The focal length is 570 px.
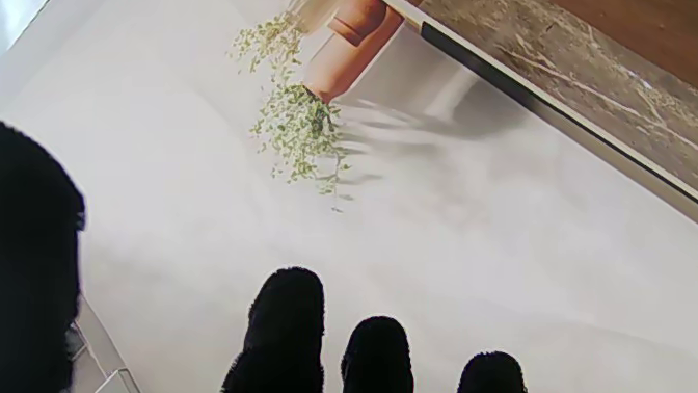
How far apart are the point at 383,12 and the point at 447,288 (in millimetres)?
389

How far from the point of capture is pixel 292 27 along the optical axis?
0.926 metres

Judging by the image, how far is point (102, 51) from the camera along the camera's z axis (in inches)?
43.94

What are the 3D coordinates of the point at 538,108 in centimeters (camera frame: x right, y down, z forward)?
(21.5, -9.8, 66.4)

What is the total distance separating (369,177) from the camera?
2.536ft

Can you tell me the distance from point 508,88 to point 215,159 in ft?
1.507

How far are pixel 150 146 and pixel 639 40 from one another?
2.648ft

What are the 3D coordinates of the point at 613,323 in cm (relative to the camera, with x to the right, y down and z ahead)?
(27.6, 13.4, 58.9)

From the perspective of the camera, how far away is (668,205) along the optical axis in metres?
0.605

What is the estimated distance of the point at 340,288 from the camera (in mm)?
733

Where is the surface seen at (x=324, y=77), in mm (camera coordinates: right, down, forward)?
(-35, -167, 826)

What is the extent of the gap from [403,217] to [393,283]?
8.6 centimetres

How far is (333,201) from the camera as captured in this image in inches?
30.81

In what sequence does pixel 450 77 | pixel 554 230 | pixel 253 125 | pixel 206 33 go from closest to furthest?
1. pixel 554 230
2. pixel 450 77
3. pixel 253 125
4. pixel 206 33

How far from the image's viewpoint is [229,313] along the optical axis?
789mm

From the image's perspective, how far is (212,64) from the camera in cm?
97.8

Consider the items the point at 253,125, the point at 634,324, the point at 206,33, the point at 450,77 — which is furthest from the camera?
the point at 206,33

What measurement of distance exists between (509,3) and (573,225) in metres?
0.278

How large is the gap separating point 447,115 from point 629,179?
0.765ft

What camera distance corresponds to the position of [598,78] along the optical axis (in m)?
0.461

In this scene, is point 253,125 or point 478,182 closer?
point 478,182

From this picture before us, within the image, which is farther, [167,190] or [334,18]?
[167,190]

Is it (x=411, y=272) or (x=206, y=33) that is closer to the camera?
(x=411, y=272)
